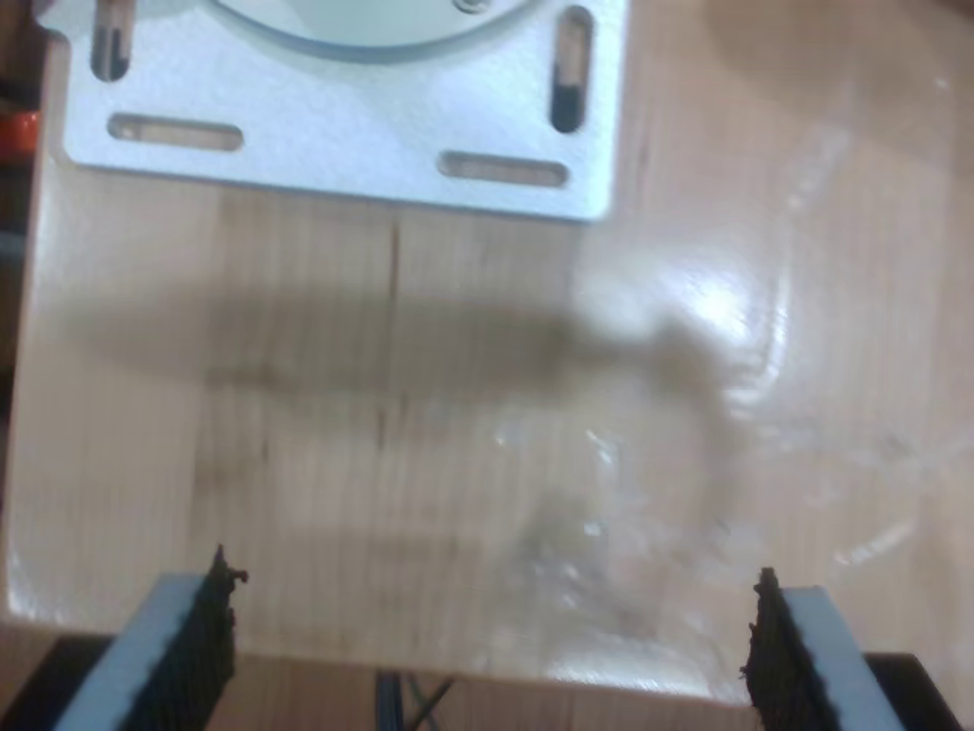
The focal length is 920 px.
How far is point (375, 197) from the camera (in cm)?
21.6
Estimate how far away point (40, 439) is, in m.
0.220
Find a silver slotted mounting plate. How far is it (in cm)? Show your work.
Pixel: (352, 137)
Opposite edges: (64, 111), (618, 111)
Span in the image = 618 - 64 = 554 px
Real span ≈ 12.7 cm
Distance = focal length × real span / span in the image = 920 × 12.7 / 554 = 21.1 cm
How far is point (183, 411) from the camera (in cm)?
22.1
